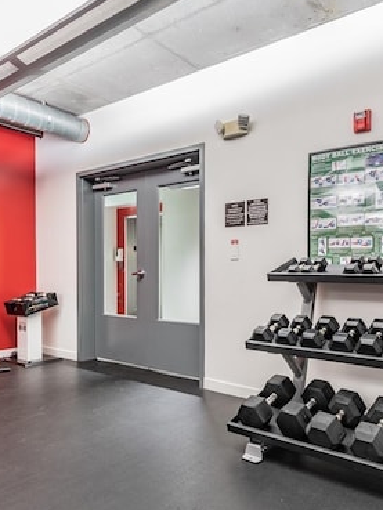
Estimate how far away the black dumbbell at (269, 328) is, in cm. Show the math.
Endpoints: (252, 340), (285, 314)
True span ≈ 28.6 cm
Span in the image = √((285 - 252)² + (340 - 314)²) = 42 px
Focal length ≈ 400 px
Distance = focal length × true span / span in the image = 400 × 28.6 / 42 = 272.4 cm
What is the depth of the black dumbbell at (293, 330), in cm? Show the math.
Endpoints: (276, 342), (310, 318)
True span ≈ 27.3 cm
Span in the image = √((310 - 276)² + (342 - 318)²) = 42 px
Distance = focal length × true span / span in the image = 400 × 27.3 / 42 = 260.0 cm
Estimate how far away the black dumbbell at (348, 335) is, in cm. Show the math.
Endpoints: (359, 318), (337, 351)
True span ≈ 24.4 cm
Span in the image = √((359 - 337)² + (351 - 318)²) = 40 px
Distance = focal length × true span / span in the image = 400 × 24.4 / 40 = 244.0 cm
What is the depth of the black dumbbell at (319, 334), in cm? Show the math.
Endpoints: (303, 347), (334, 317)
True span ≈ 27.2 cm
Span in the image = √((334 - 303)² + (347 - 317)²) = 43 px
Distance = focal length × true span / span in the image = 400 × 27.2 / 43 = 253.0 cm
